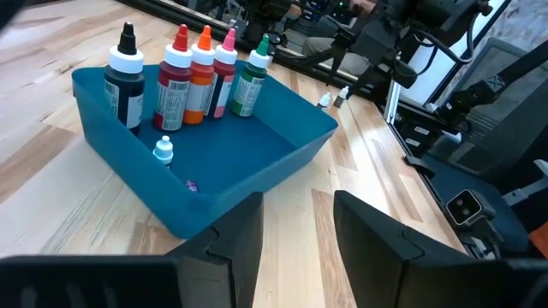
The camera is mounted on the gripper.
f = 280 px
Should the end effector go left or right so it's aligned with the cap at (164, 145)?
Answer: left
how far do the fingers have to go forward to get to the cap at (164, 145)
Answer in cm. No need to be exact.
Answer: about 14 centimetres
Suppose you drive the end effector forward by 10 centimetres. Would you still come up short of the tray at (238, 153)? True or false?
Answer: true
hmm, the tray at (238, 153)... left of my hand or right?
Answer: left
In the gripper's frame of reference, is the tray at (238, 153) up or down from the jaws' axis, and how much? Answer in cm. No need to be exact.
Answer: down by 6 centimetres
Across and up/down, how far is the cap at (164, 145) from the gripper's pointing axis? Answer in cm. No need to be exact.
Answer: left by 11 centimetres and down by 2 centimetres
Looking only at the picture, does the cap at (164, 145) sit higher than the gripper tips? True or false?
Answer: true
